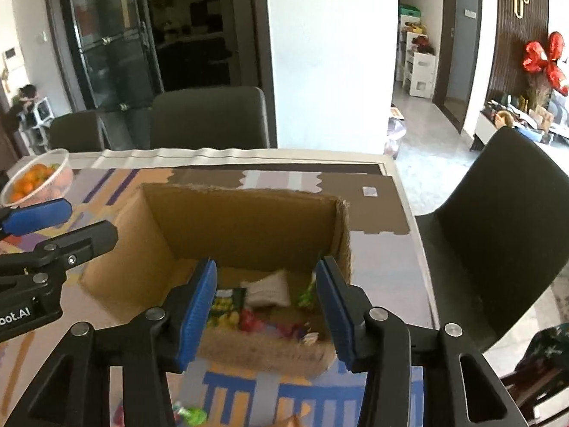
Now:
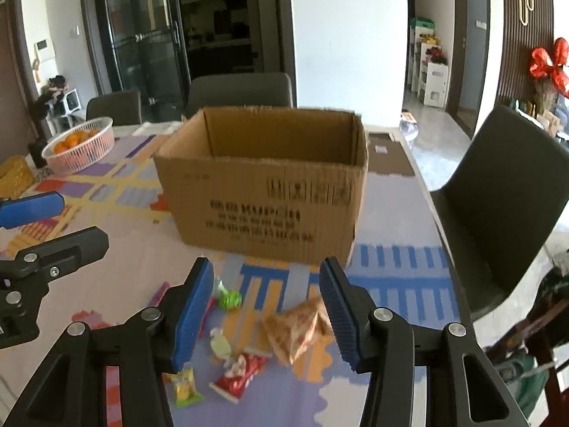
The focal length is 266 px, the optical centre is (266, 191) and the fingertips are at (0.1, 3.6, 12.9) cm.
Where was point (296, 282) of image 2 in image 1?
[264, 394]
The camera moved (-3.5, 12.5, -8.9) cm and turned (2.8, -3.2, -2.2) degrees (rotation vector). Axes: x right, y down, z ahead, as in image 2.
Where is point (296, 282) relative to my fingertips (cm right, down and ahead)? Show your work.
In image 1: (264, 394)
Lens distortion: too large to triangulate
Depth by eye ≈ 30.8 cm
Right of the camera ≈ 3.7 cm
Down from the camera ≈ 10.9 cm
Offset = (right, down, depth) - fingertips = (3.7, 10.9, 30.8) - (0.1, 3.6, 12.9) = (3.6, 7.3, 17.9) cm
Between the fingers? no
